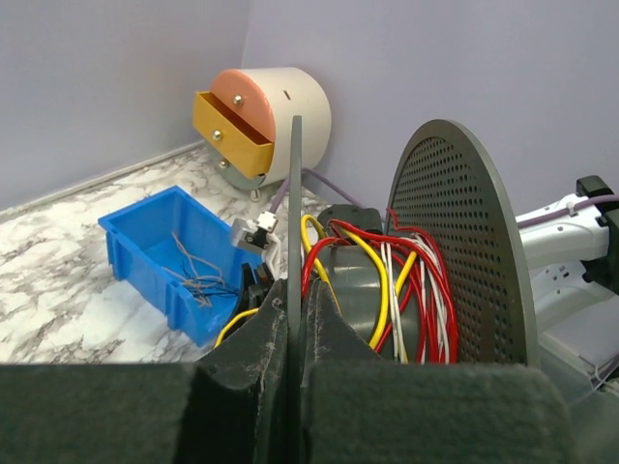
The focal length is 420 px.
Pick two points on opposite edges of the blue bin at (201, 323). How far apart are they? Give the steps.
Real size ≈ 17.1 cm
Edge pixels: (142, 294), (214, 215)
Size in the image = √((214 − 142)² + (294 − 215)²) = 107 px
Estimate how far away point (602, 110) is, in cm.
66.1
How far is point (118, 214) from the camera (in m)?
0.656
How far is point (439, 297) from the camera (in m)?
0.162
